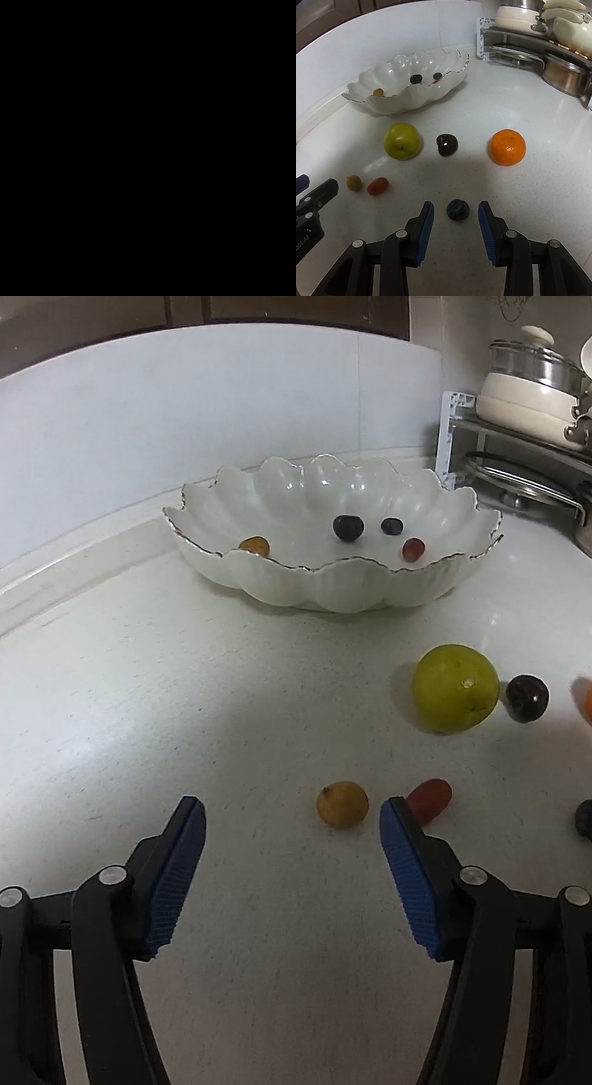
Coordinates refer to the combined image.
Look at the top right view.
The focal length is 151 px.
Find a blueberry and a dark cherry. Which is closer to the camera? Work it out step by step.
Blueberry: pixel (457, 209), depth ≈ 14.0 cm
Dark cherry: pixel (446, 144), depth ≈ 18.1 cm
Compare the depths: 14.0 < 18.1
Answer: blueberry
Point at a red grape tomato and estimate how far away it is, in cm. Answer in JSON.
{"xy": [377, 186], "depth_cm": 16.3}
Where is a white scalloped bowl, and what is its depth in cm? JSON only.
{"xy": [410, 101], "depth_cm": 21.1}
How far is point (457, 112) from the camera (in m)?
0.25
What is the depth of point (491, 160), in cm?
18.7
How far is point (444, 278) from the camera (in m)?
0.11
